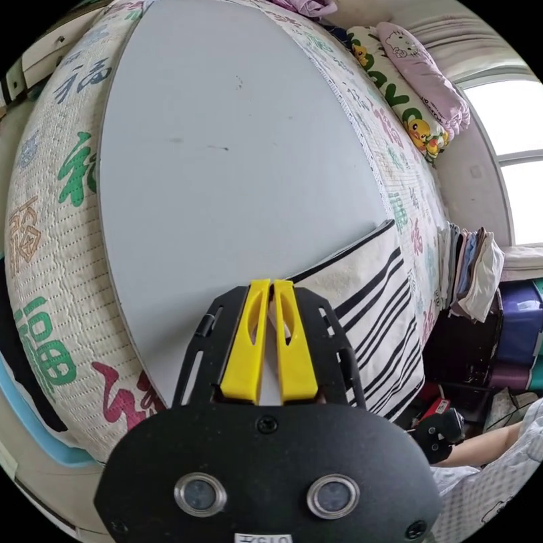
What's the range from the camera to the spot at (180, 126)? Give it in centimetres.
Somewhere near 15.1 cm.

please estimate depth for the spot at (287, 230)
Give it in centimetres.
Around 20.2 cm.

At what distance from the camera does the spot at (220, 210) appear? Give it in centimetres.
The spot at (220, 210) sits about 16.9 cm away.

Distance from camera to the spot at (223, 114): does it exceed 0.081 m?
yes

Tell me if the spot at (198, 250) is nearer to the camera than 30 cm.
yes

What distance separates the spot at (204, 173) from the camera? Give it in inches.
Estimated at 6.4 in.

